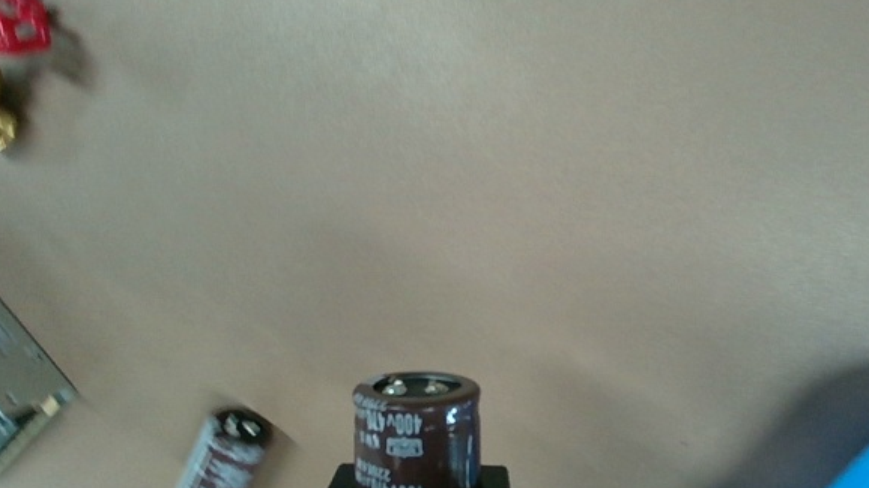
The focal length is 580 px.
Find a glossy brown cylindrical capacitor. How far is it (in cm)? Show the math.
Pixel: (417, 418)
Edge pixels: (355, 461), (478, 461)
Size in pixels = 478 - 355 = 123 px
Physical size ~ 2.9 cm
Distance = focal length * physical size / size in pixels = 580 * 2.9 / 123 = 13.7 cm
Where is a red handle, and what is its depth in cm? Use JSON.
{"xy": [9, 20], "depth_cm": 24.2}
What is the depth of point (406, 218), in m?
0.25
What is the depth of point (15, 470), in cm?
32.5
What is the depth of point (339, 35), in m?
0.24
